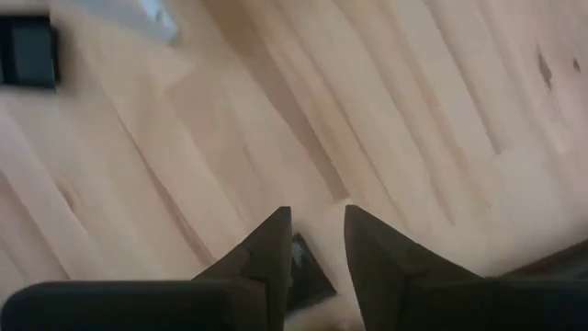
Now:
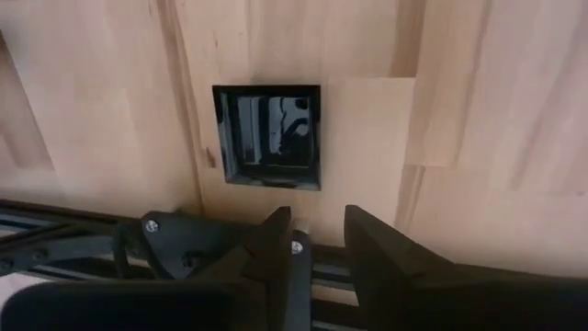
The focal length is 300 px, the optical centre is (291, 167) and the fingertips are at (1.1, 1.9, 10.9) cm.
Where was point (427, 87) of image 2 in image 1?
[360, 195]
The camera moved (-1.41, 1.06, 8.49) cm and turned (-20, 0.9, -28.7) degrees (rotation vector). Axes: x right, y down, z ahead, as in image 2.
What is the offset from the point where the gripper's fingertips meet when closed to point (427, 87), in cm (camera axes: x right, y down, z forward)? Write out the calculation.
In image 1: (360, 195)
Lens distortion: small
Without the rotation = (360, 195) rotated by (20, -0.9, 28.7) degrees = (360, 122)
Disparity in x = 360 - 427 = -67 px
Pixels from centre = 360 - 291 = 69 px
Depth = (focal length * move right - pixels from centre * move ahead) / disparity = (300 * (-1.41) - 69 * 8.49) / (-67) = (-423 - 585.81) / (-67) = -1008.81 / (-67) = 15.1 cm
Right of the camera = (x - centre x) * depth / focal length = (427 - 291) * 15.1 / 300 = 6.8 cm
Down from the camera = (y - centre y) * depth / focal length = (87 - 167) * 15.1 / 300 = -4.0 cm
Offset = (right, down, depth) - fingertips = (6.8, -4.0, 15.1) - (1.1, 1.9, 10.9) = (5.7, -5.9, 4.2) cm
If I closed now, would that point be between the fingertips? no
